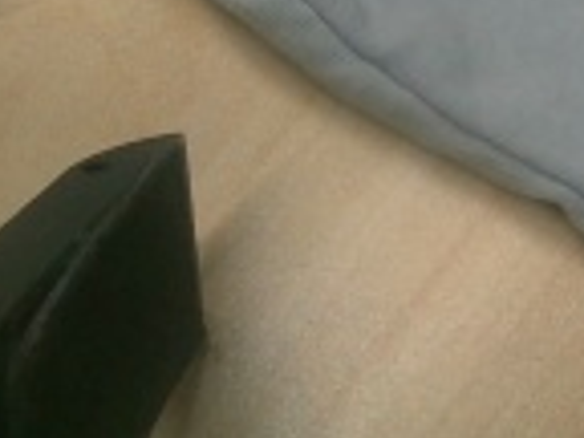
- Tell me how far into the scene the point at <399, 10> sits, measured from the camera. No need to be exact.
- About 5 in
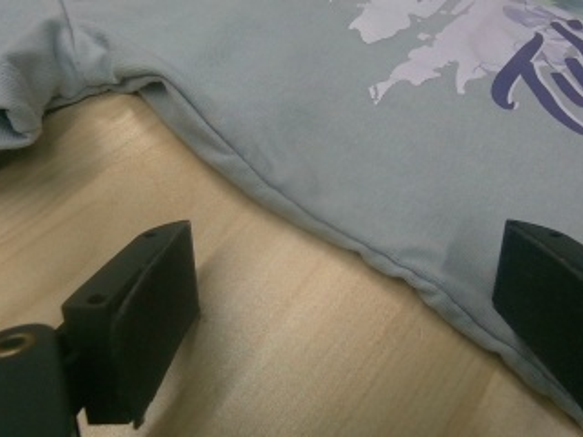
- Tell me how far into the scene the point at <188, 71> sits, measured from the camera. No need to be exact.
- About 6 in
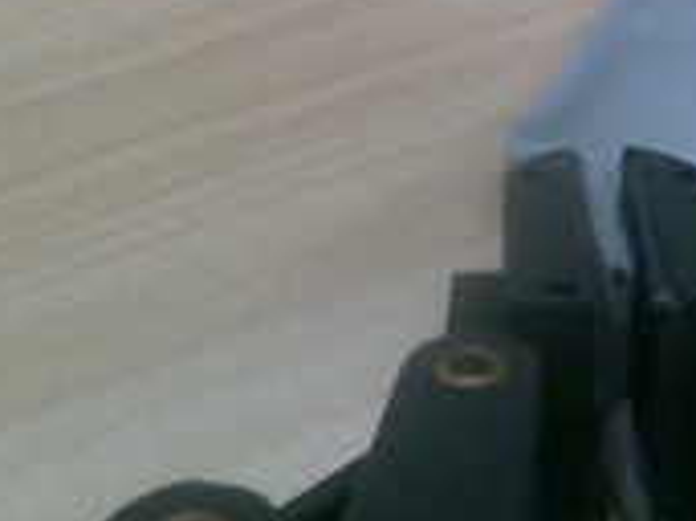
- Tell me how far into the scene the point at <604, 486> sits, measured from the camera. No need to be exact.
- About 3 in
